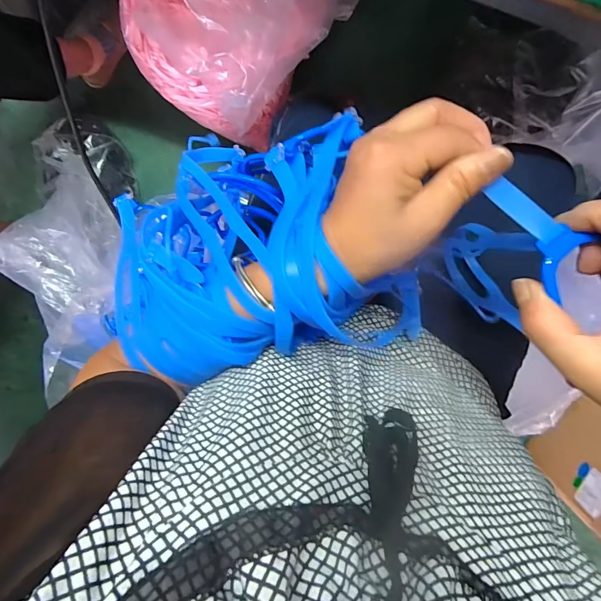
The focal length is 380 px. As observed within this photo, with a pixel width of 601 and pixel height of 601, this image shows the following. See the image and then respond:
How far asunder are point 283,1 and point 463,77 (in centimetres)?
45.1

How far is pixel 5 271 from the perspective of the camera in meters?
0.663

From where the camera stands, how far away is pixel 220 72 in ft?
2.009

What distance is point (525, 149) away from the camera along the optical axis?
450mm

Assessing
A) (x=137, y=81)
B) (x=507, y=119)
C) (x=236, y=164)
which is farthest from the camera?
(x=137, y=81)

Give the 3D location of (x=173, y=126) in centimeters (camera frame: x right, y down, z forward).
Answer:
(-36.0, -49.1, 98.8)

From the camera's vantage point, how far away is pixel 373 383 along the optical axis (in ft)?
0.957

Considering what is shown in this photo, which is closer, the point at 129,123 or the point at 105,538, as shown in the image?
the point at 105,538

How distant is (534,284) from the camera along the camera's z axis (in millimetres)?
211

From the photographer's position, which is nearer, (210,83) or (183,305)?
(183,305)

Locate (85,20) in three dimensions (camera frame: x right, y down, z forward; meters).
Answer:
(-0.517, -0.673, 0.796)

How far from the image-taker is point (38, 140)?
85.6 cm

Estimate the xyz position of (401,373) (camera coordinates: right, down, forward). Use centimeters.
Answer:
(7.9, 5.5, 31.6)

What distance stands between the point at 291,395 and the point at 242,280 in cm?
8.0

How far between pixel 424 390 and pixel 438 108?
20.1 centimetres

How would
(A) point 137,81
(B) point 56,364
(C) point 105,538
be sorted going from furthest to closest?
(A) point 137,81 → (B) point 56,364 → (C) point 105,538

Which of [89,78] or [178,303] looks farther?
[89,78]

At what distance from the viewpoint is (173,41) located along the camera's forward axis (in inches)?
26.00

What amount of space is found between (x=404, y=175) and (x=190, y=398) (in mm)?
201

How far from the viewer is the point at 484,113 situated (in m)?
0.817

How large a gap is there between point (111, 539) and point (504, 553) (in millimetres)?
184

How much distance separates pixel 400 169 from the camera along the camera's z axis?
186 millimetres

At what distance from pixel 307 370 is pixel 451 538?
121 mm
